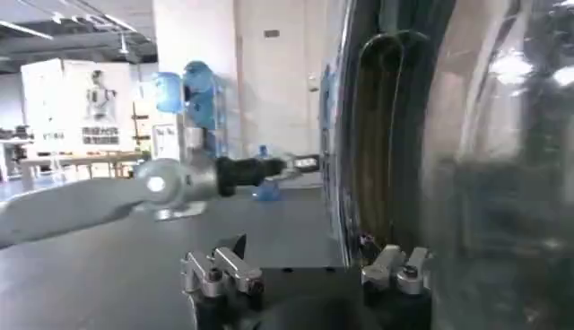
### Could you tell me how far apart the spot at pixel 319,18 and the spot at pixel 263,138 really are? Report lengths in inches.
~55.0 in.

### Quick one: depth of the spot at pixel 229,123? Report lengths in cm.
~331.6 cm.

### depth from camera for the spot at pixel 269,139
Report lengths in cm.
~331.6 cm.

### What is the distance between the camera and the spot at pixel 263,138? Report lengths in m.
~3.319 m.

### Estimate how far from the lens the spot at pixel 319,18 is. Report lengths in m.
~3.097 m.

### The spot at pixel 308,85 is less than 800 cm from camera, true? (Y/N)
Y.

